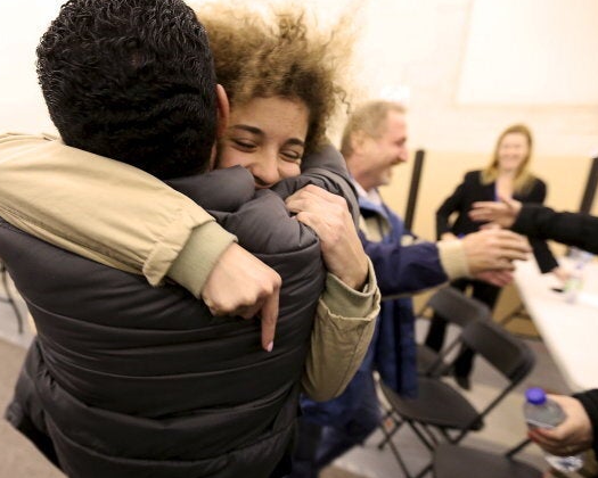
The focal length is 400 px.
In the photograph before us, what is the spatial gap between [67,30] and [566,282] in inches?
109

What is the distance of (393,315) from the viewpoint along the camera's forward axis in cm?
144

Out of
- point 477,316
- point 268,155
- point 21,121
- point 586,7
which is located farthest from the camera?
point 21,121

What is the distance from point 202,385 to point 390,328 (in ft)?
3.19

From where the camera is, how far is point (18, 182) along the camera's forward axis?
54 centimetres

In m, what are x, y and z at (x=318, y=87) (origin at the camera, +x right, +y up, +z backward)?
(0.04, 0.30, -0.81)

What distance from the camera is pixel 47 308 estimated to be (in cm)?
58

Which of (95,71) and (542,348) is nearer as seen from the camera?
(95,71)

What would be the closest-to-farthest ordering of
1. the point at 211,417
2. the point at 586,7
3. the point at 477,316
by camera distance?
the point at 211,417 → the point at 477,316 → the point at 586,7

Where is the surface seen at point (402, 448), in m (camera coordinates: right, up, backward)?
(0.59, -1.19, -2.25)

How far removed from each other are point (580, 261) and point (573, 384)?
1.49 meters

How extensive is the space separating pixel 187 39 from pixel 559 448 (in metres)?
1.04

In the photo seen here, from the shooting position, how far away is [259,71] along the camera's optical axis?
2.41 ft

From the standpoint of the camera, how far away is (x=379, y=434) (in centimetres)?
235

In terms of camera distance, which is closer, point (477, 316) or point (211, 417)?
point (211, 417)

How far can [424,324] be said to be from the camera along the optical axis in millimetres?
3989

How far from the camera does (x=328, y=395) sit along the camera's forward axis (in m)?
0.80

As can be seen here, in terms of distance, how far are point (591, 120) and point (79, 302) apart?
4104 millimetres

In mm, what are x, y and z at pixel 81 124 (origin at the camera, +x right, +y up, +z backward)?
(-270, 141, -499)

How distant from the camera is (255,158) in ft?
2.48

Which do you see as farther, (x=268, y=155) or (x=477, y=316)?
(x=477, y=316)

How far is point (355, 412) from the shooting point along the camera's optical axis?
148 cm

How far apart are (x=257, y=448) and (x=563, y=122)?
3881 millimetres
